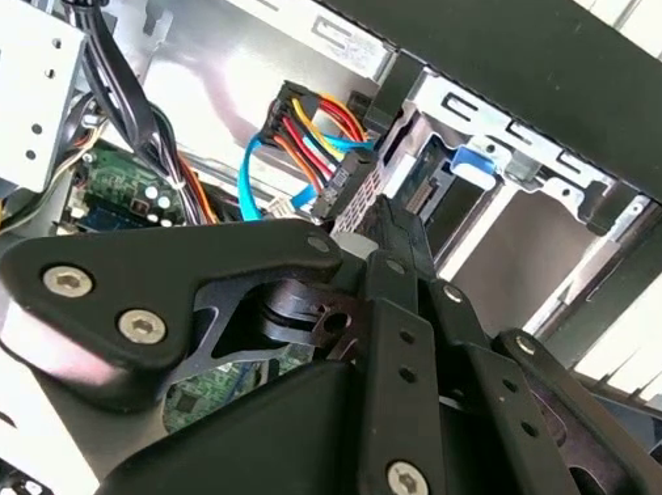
> Tell me how far into the scene the spot at pixel (556, 476) sits, measured from the camera.
7.4 centimetres
> Depth estimate for the spot at pixel (619, 121), please.
16.4 centimetres
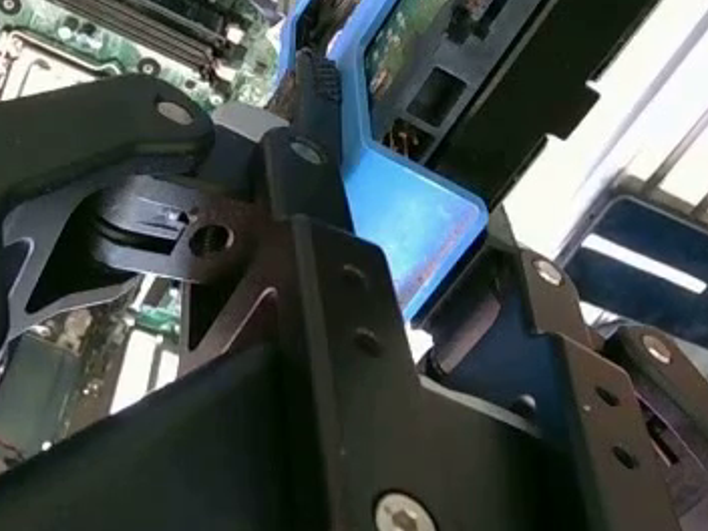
> Tell me how far into the scene the spot at pixel (610, 336) sits, measured from the camera.
12.2 centimetres
> Depth estimate for the spot at pixel (5, 413), please.
40.3 centimetres
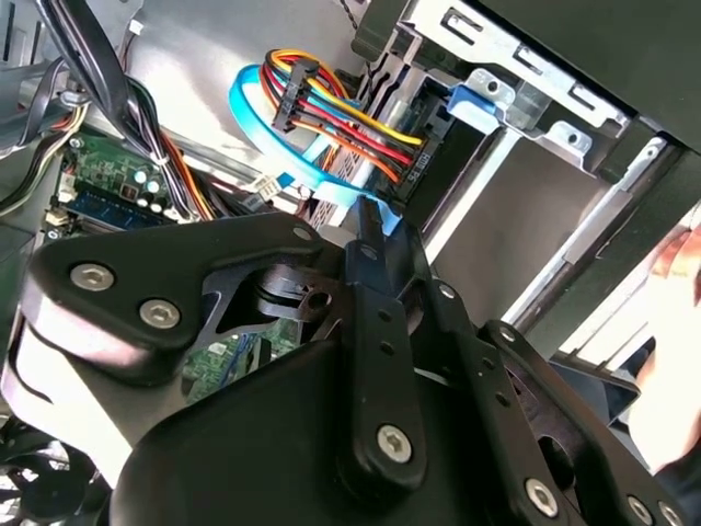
> Tell me how far into the scene the spot at pixel (561, 304) sits, measured from the camera.
16.5 centimetres
> Depth estimate for the spot at pixel (680, 351), please.
38.6 centimetres
